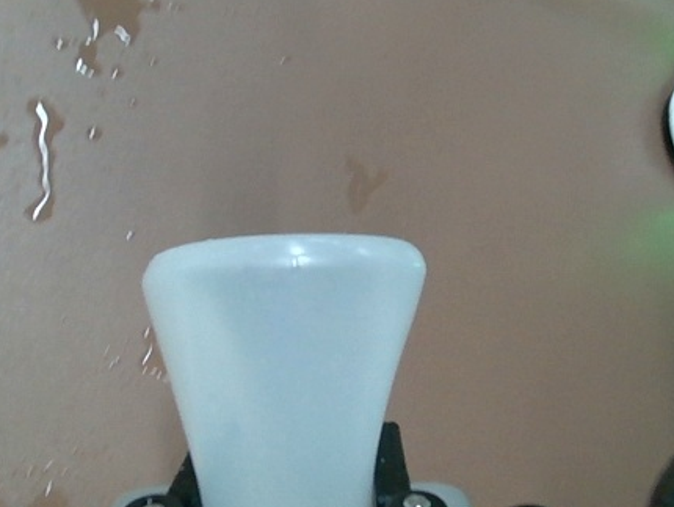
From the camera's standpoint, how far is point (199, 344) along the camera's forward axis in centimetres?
12.6

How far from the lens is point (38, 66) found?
0.347m

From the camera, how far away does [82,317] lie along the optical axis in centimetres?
32.7

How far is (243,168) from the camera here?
38.5 cm

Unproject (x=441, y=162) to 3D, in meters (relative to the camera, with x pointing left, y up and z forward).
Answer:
(-0.078, 0.068, 0.450)

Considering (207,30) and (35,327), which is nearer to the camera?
(35,327)

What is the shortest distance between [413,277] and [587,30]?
1.698 ft

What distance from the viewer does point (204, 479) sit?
12.9 centimetres

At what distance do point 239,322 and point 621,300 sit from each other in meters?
0.446

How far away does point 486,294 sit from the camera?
439mm

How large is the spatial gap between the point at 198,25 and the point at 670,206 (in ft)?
1.424

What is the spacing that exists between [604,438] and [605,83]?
312 mm

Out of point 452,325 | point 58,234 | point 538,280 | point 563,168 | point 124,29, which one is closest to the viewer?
point 58,234

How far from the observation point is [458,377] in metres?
0.412

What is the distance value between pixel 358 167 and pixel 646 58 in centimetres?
35.5

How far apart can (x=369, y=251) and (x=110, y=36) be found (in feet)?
1.023

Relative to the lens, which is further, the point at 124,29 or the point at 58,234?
the point at 124,29

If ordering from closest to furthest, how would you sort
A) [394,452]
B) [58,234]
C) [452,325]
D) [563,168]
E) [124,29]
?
1. [394,452]
2. [58,234]
3. [124,29]
4. [452,325]
5. [563,168]

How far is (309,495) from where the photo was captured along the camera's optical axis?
12.1cm

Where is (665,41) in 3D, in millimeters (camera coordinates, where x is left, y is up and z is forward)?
(-333, 214, 601)

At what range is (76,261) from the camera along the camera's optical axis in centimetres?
33.2

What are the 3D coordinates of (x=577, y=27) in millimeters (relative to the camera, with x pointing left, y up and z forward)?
(-222, 209, 550)

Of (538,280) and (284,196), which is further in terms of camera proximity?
(538,280)
